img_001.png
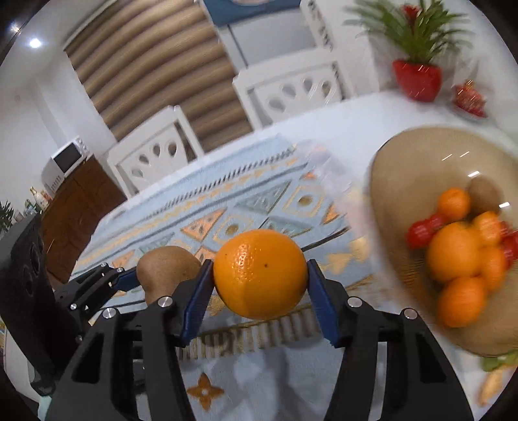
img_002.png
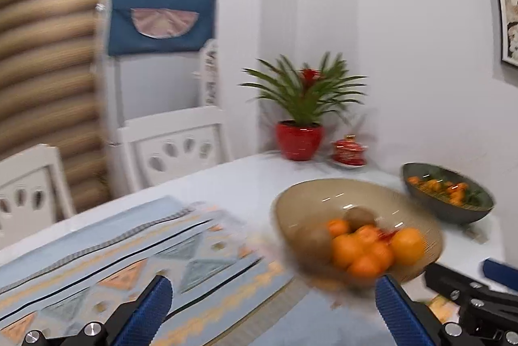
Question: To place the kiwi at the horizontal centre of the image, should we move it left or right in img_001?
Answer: right

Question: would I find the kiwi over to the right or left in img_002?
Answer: right

